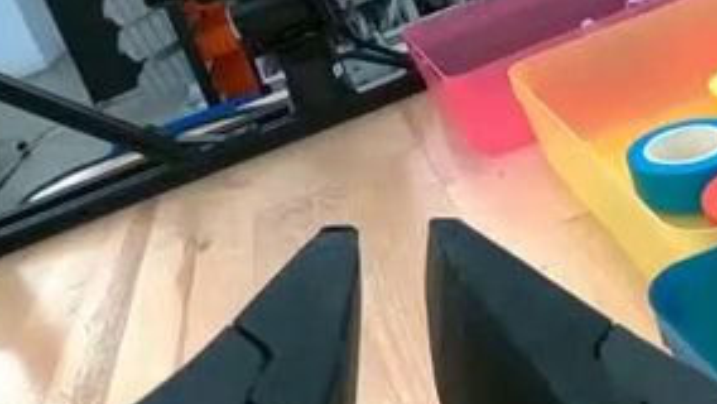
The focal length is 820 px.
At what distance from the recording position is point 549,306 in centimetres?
8.0

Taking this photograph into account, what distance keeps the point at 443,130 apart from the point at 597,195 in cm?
22.7

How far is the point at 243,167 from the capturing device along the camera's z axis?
75.1 cm

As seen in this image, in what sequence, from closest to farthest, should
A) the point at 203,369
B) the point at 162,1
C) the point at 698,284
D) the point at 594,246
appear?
the point at 203,369
the point at 698,284
the point at 594,246
the point at 162,1

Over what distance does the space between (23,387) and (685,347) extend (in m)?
0.414

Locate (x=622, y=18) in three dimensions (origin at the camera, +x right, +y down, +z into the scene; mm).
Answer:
(171, -119, 531)

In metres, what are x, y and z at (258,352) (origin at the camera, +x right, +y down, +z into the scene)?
(-0.008, 0.012, 0.070)

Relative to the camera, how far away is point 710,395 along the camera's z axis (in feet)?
0.213

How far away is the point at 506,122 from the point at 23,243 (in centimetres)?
47.7

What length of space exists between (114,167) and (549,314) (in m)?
0.790

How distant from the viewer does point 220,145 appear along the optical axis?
2.490ft

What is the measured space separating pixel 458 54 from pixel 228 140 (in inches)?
8.87

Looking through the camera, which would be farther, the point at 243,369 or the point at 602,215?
the point at 602,215

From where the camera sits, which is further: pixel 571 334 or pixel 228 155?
pixel 228 155

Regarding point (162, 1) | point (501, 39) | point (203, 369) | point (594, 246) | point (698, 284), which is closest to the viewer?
point (203, 369)

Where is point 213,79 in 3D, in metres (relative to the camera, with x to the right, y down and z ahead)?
(-0.525, -0.443, 2.892)

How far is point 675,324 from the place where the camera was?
0.938ft

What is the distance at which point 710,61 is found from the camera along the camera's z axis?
0.538 m

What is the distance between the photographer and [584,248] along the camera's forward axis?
1.470ft

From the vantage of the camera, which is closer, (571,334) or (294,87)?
(571,334)

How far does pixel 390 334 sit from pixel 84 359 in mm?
218

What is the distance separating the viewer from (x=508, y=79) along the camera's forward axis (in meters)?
0.557

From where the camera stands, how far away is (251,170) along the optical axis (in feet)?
2.438
